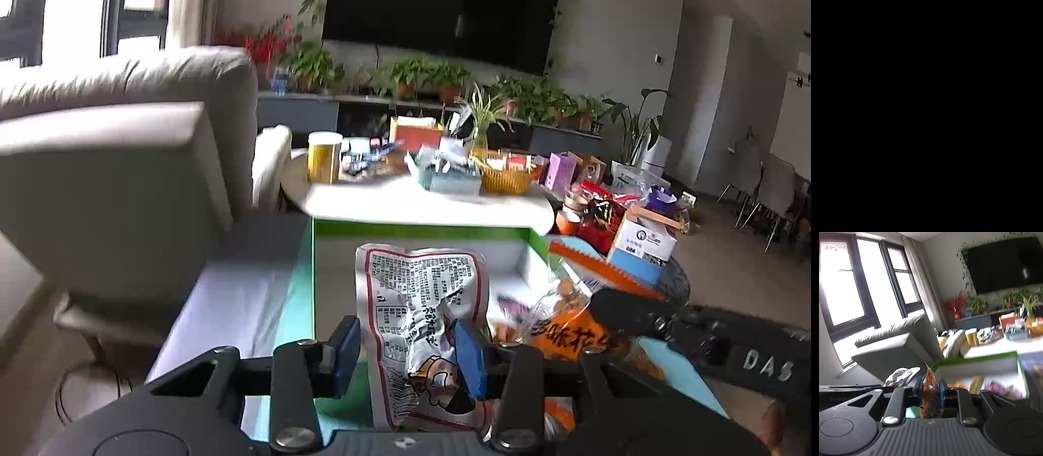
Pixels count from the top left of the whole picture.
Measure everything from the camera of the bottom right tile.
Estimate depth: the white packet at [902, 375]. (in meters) 0.221
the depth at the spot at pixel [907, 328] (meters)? 0.672
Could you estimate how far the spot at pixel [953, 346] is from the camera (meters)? 0.922
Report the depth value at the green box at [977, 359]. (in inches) 16.1
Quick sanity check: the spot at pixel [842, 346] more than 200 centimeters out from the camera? No.
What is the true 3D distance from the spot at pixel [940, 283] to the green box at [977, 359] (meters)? 2.472
